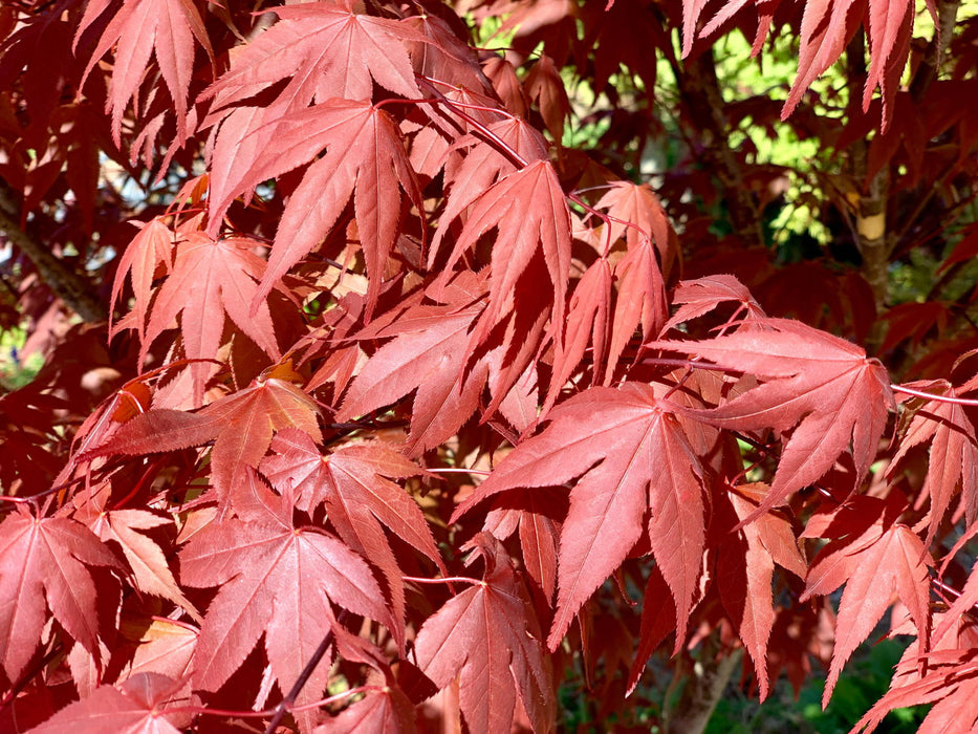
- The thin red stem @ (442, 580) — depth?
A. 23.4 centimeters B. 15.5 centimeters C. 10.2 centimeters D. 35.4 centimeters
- D.
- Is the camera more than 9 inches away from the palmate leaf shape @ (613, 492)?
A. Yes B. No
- A.
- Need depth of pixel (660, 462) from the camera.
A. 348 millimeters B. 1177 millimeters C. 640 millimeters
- A.
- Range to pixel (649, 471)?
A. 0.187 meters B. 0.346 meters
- B.
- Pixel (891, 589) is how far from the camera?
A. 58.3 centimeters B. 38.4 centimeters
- B.
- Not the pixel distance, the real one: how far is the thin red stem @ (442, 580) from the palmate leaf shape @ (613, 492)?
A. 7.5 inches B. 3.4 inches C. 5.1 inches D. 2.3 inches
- D.
